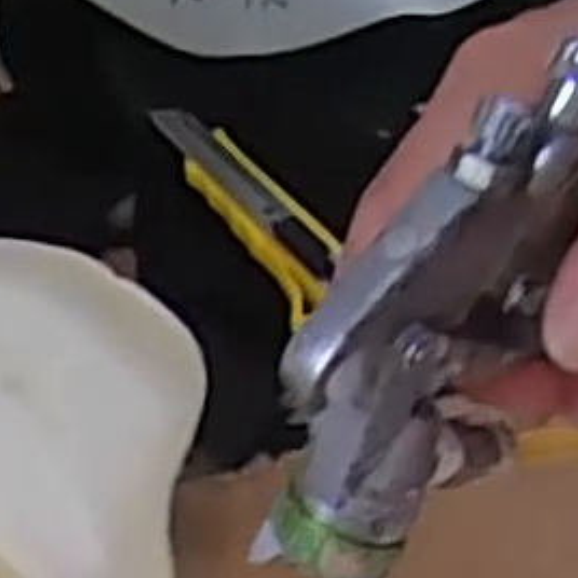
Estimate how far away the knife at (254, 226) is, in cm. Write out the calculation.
Edge pixels: (158, 110), (307, 317)
Real size parallel to the image plane: about 12.5 cm
Size in the image = sqrt((307 - 158)^2 + (317 - 110)^2) = 255 px
Focal length: about 1470 px
Depth = focal length * real size / size in the image = 1470 * 12.5 / 255 = 72.1 cm
